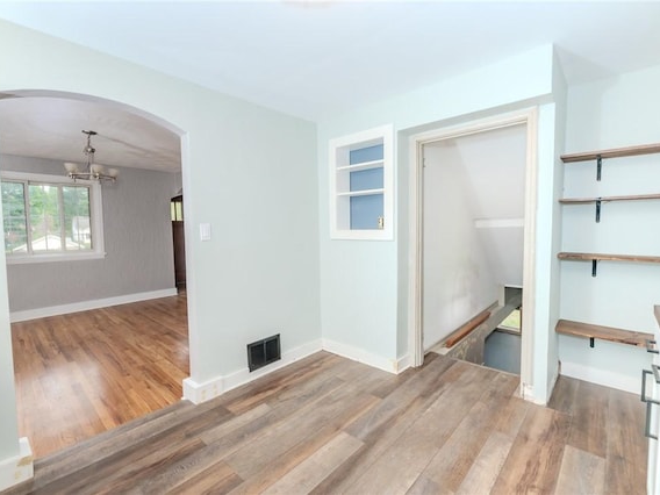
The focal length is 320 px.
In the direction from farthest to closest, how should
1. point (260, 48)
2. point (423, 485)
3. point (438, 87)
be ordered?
1. point (438, 87)
2. point (260, 48)
3. point (423, 485)

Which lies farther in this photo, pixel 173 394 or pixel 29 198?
pixel 29 198

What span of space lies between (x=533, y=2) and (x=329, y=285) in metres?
2.52

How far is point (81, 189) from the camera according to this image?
5305mm

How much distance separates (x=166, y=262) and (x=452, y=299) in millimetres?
5256

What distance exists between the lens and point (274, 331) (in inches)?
113

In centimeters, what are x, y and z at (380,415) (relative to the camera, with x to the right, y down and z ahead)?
(34, 114, 216)

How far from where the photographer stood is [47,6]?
1.50 m

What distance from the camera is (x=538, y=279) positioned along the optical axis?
2164 mm

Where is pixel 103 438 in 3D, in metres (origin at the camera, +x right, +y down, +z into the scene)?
(-1.40, 1.19, 1.97)

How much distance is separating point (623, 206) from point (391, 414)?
2261mm

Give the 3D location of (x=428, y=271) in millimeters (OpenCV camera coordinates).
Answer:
(1036, 251, 3338)

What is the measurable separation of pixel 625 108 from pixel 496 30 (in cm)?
136

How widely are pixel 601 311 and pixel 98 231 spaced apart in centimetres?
678

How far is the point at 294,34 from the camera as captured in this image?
1.74 metres

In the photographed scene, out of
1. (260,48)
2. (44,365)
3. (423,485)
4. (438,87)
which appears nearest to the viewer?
(423,485)

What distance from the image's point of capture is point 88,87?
183 centimetres

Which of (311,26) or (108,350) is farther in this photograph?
(108,350)

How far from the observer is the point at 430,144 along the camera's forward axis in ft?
9.63

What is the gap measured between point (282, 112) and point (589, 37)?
2186mm

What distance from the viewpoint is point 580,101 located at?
96.0 inches

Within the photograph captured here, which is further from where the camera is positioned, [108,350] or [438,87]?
[108,350]

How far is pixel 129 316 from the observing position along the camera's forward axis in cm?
480
